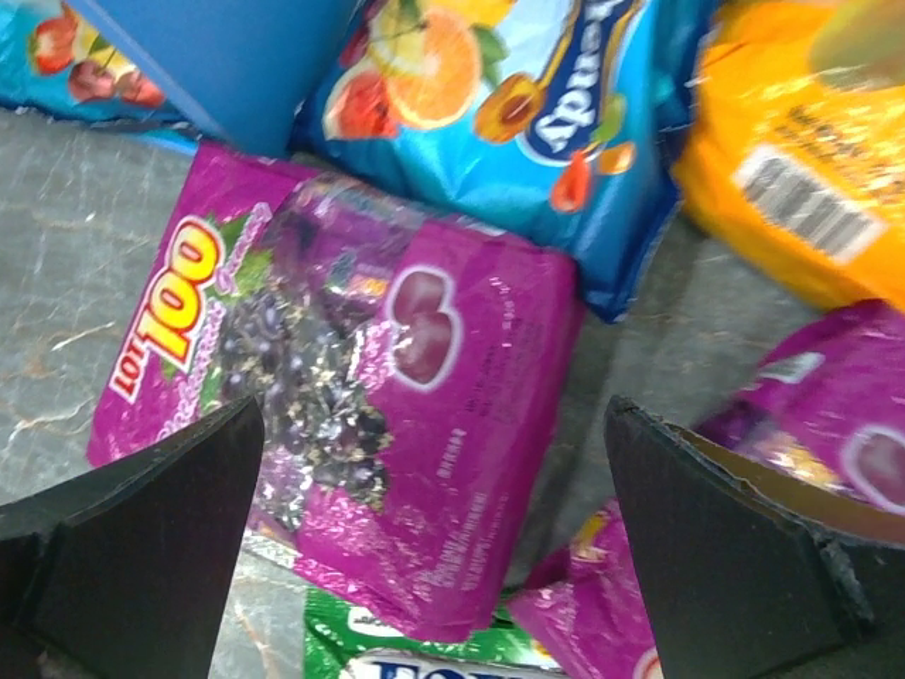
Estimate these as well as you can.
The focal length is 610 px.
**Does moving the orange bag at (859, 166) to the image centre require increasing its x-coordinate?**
no

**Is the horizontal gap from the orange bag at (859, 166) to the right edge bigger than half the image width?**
no

